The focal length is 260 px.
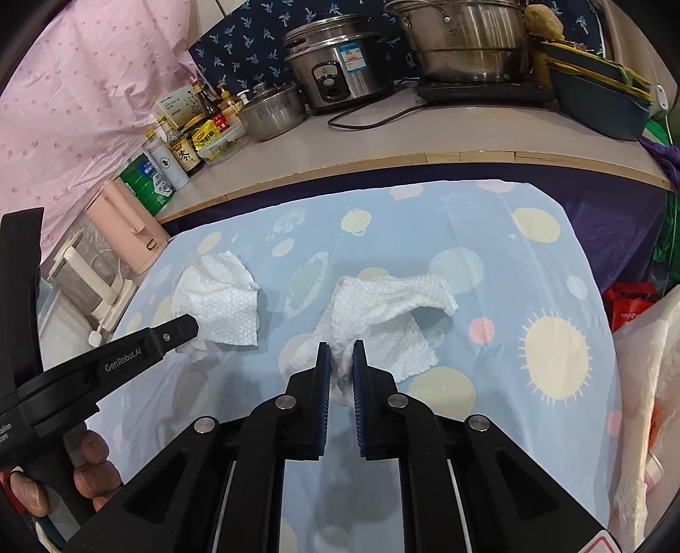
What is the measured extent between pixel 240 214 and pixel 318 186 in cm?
17.2

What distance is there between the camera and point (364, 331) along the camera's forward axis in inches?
5.81

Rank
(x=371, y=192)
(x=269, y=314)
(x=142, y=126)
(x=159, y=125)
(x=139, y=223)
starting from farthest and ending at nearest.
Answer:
(x=159, y=125), (x=142, y=126), (x=139, y=223), (x=371, y=192), (x=269, y=314)

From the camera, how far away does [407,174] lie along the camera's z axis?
0.31 m

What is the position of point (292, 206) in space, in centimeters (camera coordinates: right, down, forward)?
(-6.9, -11.3, 35.6)

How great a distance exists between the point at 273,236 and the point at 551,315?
309 mm

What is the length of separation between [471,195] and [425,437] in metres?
0.27

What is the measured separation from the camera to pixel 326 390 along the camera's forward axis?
0.287ft

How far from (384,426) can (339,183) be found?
33.7 cm

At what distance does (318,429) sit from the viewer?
0.228 feet

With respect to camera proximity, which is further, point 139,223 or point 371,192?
point 139,223

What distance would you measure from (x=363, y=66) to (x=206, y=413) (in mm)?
693

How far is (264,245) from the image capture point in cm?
31.7

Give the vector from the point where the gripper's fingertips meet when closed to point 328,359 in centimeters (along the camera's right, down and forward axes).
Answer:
(-0.7, -0.5, -2.1)

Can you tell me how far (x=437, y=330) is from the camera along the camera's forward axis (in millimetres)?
178

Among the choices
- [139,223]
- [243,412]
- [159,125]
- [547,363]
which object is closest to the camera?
[547,363]

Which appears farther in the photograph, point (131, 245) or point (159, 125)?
point (159, 125)

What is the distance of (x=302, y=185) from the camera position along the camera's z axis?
374 mm

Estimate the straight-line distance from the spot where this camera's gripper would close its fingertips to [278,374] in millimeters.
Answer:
94

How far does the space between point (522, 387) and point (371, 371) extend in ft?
0.38

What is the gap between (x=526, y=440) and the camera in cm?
11.1

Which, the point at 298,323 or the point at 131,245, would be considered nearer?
the point at 298,323

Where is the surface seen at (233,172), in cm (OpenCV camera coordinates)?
(-24.4, -25.4, 51.9)

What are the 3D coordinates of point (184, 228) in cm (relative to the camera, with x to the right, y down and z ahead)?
(-38.7, -14.2, 55.3)

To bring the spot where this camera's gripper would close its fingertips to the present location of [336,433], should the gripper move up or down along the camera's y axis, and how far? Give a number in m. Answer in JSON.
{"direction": "down", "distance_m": 0.062}

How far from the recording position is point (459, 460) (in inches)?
2.43

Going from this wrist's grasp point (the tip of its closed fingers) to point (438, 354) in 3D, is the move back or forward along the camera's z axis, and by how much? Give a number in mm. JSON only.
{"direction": "forward", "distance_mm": 38}
